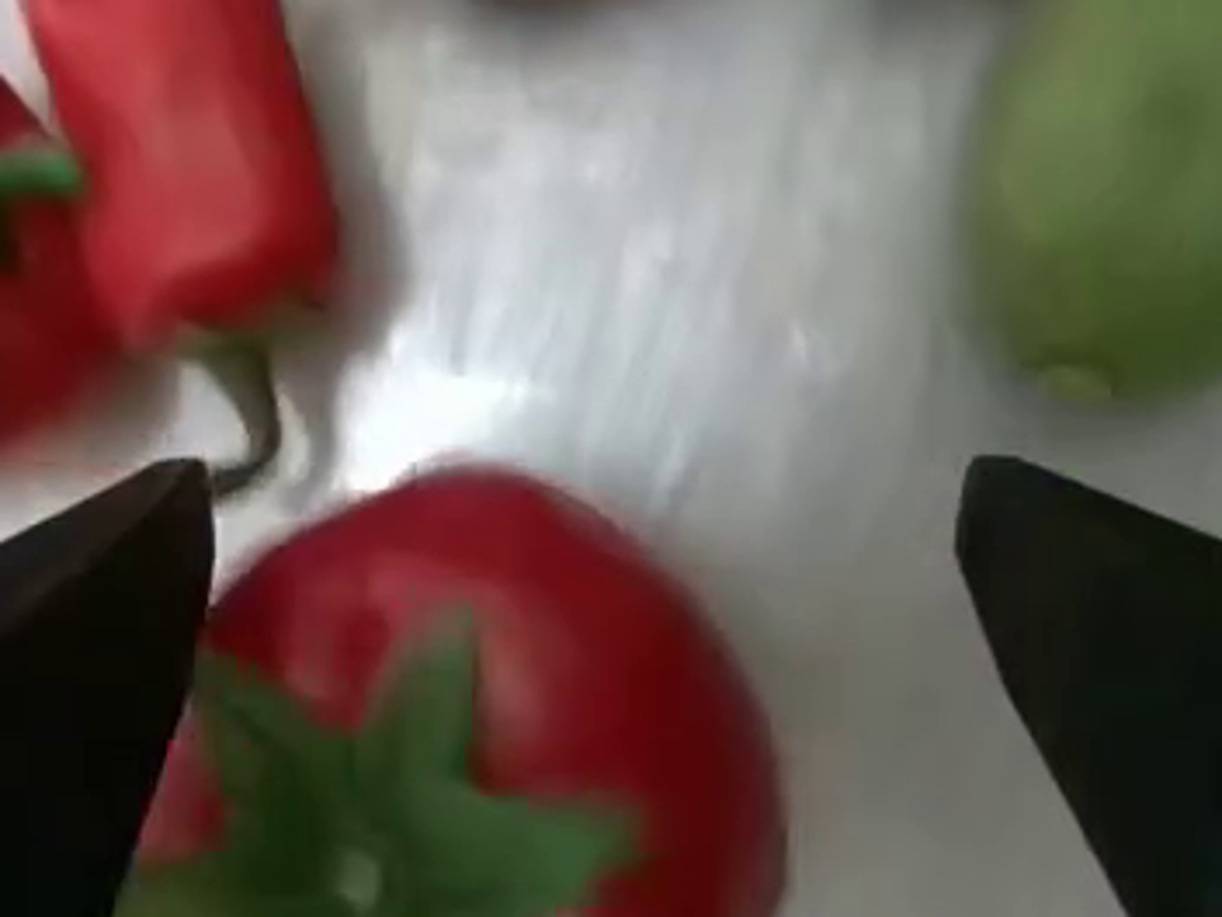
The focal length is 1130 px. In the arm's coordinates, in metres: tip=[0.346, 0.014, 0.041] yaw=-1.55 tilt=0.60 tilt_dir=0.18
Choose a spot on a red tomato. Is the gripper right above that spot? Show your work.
Red tomato: at (453, 724)
Where the gripper would land: (588, 518)
Gap right in the picture ≈ -0.012 m
Gap up in the picture ≈ -0.019 m
Picture right, in the arm's axes = (cos(yaw), sin(yaw)) = (cos(-1.55), sin(-1.55)) = (0.021, -1.000)
Picture up, in the arm's axes = (-sin(yaw), cos(yaw)) = (1.000, 0.021)
Move = gap right × picture right + gap up × picture up = -0.012 × (0.021, -1.000) + (-0.019) × (1.000, 0.021) = (-0.019, 0.012) m
Goal = tip + move = (0.346, 0.014) + (-0.019, 0.012) = (0.327, 0.026) m
Distance to move = √((-0.019)² + 0.012²) = 0.022 m
Lined up (within 0.02 m)? 0.022 ≥ 0.02, so no
